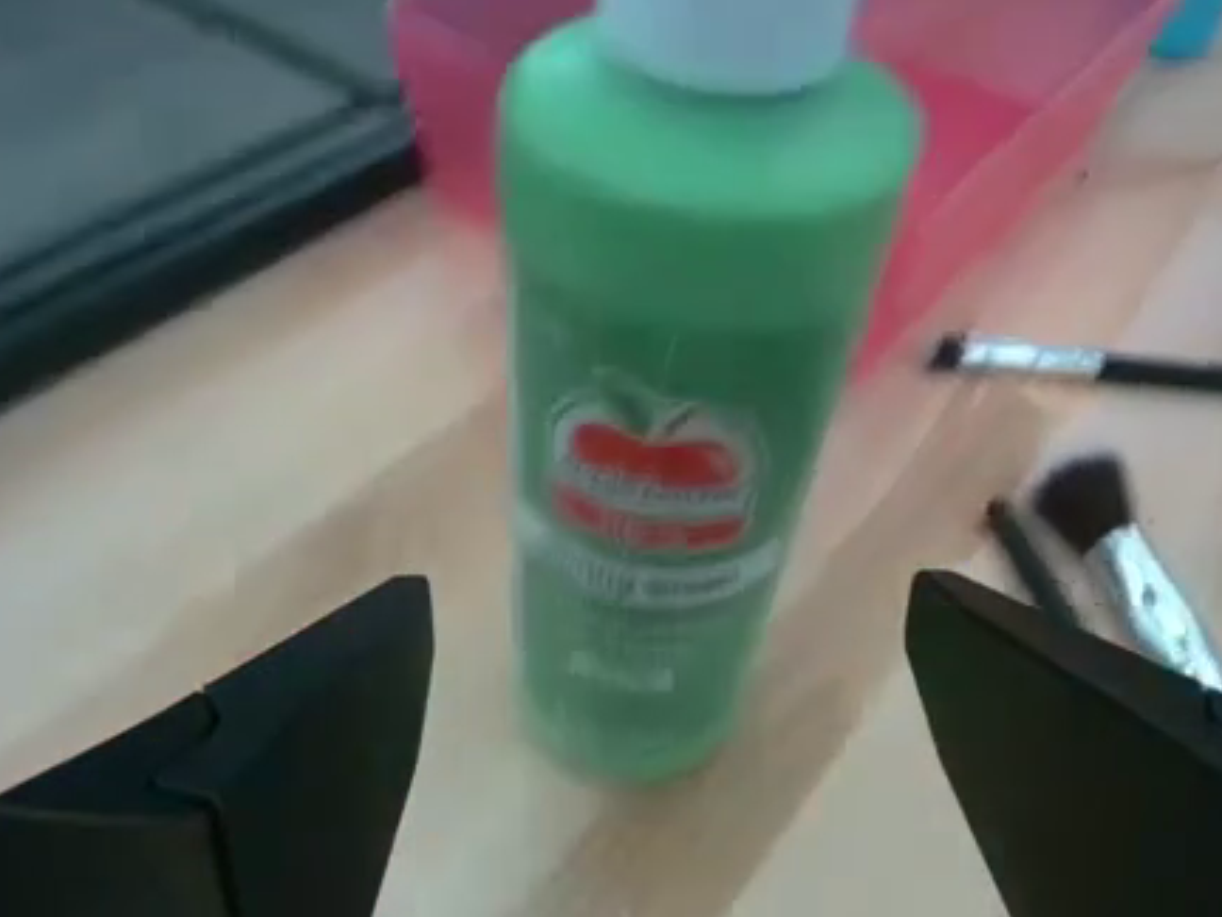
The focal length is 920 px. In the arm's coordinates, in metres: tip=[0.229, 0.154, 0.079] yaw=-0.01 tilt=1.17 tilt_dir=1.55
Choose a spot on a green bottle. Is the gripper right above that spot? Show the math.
Green bottle: pixel (705, 140)
Spot straight below the gripper: (643, 907)
Gap right in the image ≈ 0.000 m
Gap up in the image ≈ 0.025 m
Image right, in the arm's axes = (cos(yaw), sin(yaw)) = (cos(-0.01), sin(-0.01)) = (1.000, -0.010)
Image up, in the arm's axes = (-sin(yaw), cos(yaw)) = (0.010, 1.000)
Move = gap right * image right + gap up * image up = 0.000 * (1.000, -0.010) + 0.025 * (0.010, 1.000) = (0.000, 0.025) m
Goal = tip + move = (0.229, 0.154) + (0.000, 0.025) = (0.229, 0.179) m
Length of the move = sqrt(0.000^2 + 0.025^2) = 0.025 m
Lined up (within 0.02 m)? 0.025 >= 0.02, so no
